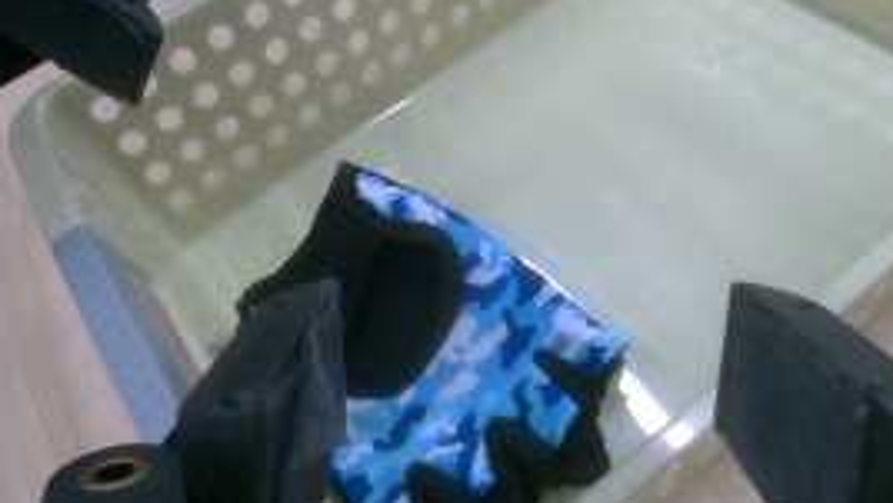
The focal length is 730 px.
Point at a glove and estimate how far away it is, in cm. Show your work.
Position in the image: (484, 361)
Opposite edges: (338, 488), (519, 262)
Apparent span = √((519 − 338)² + (488 − 262)²) = 290 px
Actual span ≈ 8.5 cm
Depth = focal length × actual span ÷ apparent span = 730 × 8.5 ÷ 290 = 21.4 cm
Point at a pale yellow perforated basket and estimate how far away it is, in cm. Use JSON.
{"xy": [724, 81], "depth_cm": 28.2}
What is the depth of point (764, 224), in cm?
24.5
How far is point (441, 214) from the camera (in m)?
0.22
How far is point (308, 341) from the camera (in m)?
0.08
